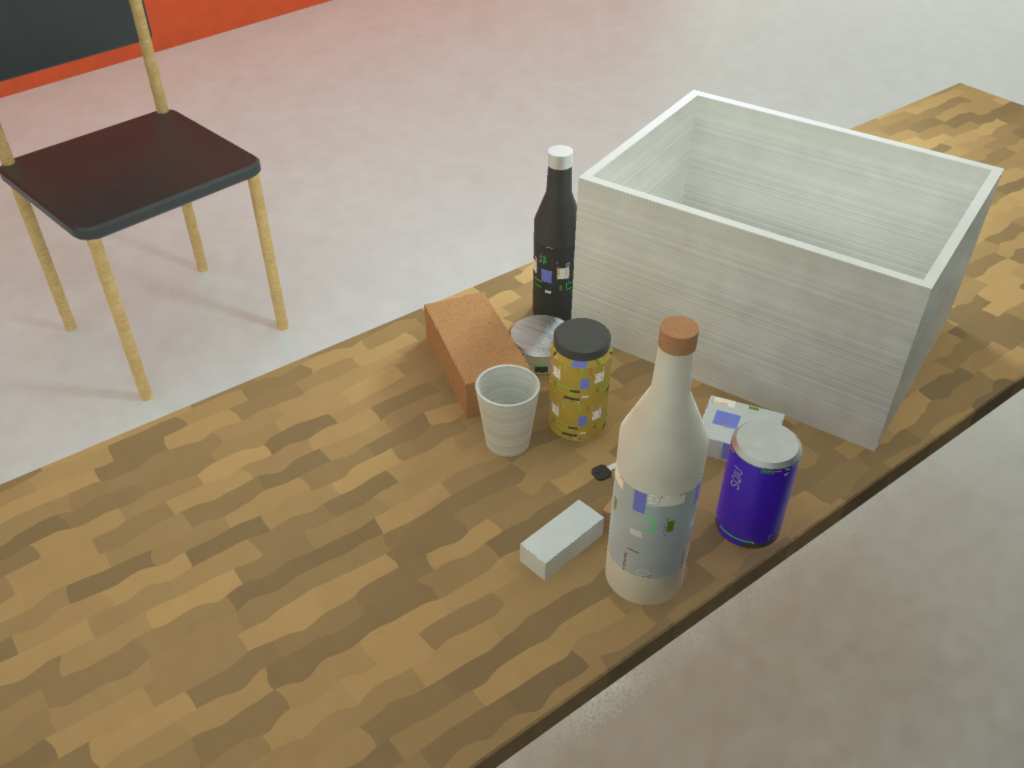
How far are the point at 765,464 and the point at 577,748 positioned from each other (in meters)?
0.840

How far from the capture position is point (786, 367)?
1.054 meters

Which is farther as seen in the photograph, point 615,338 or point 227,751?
point 615,338

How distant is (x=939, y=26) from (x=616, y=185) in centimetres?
367.7

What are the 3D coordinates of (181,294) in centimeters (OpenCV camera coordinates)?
(-88.1, -23.9, 249.1)

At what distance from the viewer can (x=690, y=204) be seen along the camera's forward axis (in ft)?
4.444

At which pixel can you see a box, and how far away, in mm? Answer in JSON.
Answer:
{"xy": [469, 343], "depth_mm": 1112}

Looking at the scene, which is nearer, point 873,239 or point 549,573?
point 549,573

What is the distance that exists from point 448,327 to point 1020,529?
4.473 feet

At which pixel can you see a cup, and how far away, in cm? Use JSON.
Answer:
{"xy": [510, 419], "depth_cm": 99.4}

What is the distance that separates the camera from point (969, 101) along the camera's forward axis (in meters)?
1.767

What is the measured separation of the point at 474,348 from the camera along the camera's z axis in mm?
1104

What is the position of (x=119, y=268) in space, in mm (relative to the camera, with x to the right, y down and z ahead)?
(-1087, -320, 2587)

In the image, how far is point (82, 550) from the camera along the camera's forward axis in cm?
93.9

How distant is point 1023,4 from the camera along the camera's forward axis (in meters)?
4.246

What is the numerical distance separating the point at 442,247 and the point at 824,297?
1.797 m

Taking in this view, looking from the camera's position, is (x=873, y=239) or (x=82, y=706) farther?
(x=873, y=239)

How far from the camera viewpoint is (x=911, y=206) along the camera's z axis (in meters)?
1.170

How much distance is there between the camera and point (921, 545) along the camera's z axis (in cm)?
183.5
